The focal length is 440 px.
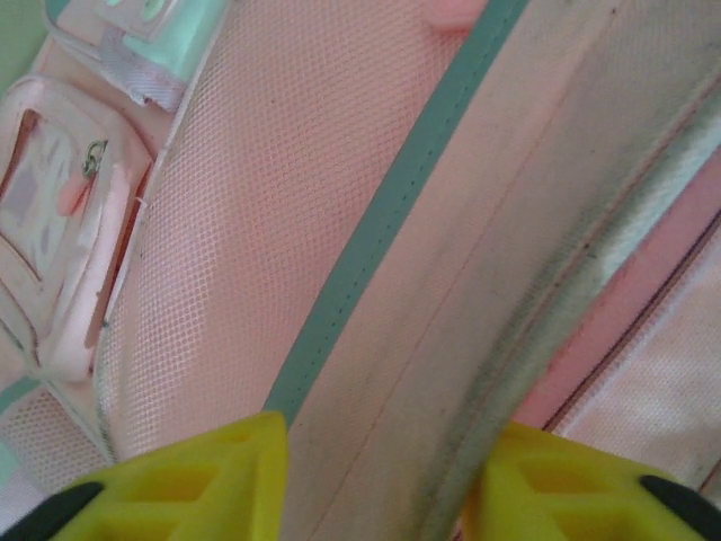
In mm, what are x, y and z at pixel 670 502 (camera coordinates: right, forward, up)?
(41, 58, -30)

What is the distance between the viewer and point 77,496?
6.1 cm

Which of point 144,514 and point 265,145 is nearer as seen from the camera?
point 144,514

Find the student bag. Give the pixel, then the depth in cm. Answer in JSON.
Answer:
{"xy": [259, 225], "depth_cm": 20.7}

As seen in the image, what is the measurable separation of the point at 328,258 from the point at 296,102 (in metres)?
0.073

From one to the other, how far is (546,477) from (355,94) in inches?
6.64

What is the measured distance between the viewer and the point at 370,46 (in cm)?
19.1

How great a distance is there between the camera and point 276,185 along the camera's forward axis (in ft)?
0.671

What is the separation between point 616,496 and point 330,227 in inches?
6.18

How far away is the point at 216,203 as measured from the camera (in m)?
0.210

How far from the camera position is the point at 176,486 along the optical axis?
0.236 ft

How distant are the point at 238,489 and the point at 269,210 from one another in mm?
156

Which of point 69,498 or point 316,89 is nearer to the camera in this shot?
point 69,498

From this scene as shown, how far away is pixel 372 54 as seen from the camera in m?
0.191

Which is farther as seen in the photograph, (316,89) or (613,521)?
(316,89)

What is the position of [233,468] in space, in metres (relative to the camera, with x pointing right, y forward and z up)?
(-0.020, 0.068, -0.031)

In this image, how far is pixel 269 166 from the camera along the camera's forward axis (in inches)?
8.07

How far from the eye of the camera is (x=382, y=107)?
192 mm
